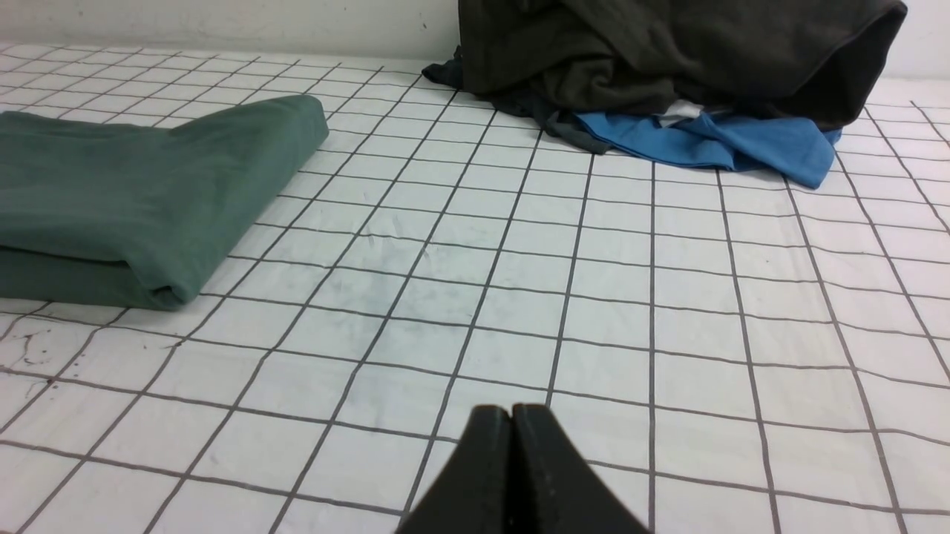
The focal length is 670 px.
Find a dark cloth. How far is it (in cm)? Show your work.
Location: (780, 58)
Opposite edges: (463, 64), (883, 64)
Apparent span = 883 - 463 = 420 px
Real span ~ 35.6 cm
Depth = focal length * real span / apparent span = 670 * 35.6 / 420 = 56.8 cm
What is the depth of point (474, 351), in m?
0.348
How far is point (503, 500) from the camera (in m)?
0.086
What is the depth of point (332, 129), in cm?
57.4
